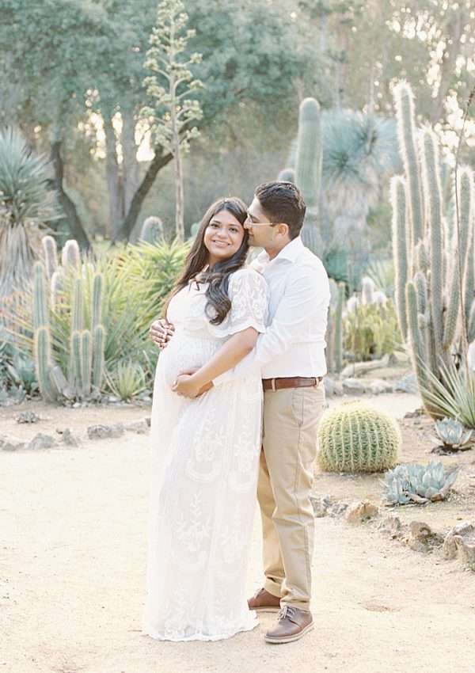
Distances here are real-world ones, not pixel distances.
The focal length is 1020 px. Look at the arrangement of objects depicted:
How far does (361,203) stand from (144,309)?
1276 centimetres

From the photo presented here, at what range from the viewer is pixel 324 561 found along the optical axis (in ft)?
16.4

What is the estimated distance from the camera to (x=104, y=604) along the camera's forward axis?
170 inches

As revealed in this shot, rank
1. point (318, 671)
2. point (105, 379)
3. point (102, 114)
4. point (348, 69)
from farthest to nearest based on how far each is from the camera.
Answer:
point (348, 69) > point (102, 114) > point (105, 379) > point (318, 671)

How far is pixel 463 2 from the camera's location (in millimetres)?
32781

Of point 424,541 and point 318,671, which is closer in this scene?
point 318,671

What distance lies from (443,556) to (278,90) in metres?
21.7

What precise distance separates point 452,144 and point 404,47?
30.7ft

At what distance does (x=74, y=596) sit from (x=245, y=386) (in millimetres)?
1356

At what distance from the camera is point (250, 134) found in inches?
1085

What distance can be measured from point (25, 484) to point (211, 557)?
330 cm

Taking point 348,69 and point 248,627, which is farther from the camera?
point 348,69

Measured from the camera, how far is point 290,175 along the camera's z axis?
13789 mm

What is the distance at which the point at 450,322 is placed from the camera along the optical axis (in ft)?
27.9

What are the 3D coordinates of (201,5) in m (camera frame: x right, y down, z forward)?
(-0.86, -7.91, 24.34)

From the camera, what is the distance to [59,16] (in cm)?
2366

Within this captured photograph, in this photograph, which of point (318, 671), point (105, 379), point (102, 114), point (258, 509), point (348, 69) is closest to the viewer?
point (318, 671)

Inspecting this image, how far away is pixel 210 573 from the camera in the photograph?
3.77 m

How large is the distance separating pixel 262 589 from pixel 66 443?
442 centimetres

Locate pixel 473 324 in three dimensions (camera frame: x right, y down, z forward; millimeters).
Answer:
(2017, -105, 8711)

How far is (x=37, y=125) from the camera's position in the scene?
90.7ft

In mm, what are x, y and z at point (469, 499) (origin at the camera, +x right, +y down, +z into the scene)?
(1391, 977, 6109)

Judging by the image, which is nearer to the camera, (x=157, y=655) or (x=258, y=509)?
(x=157, y=655)
